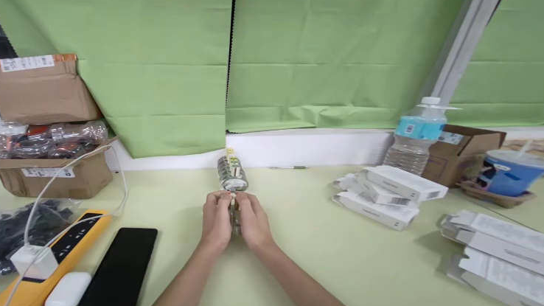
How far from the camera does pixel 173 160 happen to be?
65.5 centimetres

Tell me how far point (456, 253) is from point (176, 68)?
2.489ft

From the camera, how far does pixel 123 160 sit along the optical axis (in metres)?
0.587

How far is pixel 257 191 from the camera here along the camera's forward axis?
2.201 feet

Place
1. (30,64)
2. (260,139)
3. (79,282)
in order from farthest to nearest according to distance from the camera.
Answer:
(260,139)
(30,64)
(79,282)

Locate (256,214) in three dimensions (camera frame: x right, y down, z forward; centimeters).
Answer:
(-3.4, 14.4, 45.1)

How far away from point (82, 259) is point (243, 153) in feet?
1.664

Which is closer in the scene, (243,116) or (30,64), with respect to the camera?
(30,64)

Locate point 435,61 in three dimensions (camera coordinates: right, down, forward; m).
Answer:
(0.492, -0.391, 0.884)

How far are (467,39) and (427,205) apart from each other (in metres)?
0.639

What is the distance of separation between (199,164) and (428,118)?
0.620m

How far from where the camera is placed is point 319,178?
2.557 feet

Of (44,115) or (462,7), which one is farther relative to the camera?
(462,7)

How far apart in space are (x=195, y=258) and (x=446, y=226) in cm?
53.2

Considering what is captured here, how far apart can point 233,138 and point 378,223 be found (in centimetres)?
40.9

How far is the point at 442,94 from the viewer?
0.941 m

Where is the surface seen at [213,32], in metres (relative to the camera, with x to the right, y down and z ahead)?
(-0.145, -0.419, 0.545)

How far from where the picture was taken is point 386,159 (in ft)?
2.709

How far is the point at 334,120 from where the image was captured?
91.0 cm

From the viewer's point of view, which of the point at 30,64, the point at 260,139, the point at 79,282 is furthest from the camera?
the point at 260,139

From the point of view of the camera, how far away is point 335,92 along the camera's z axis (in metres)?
0.842

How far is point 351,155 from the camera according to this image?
2.912 ft
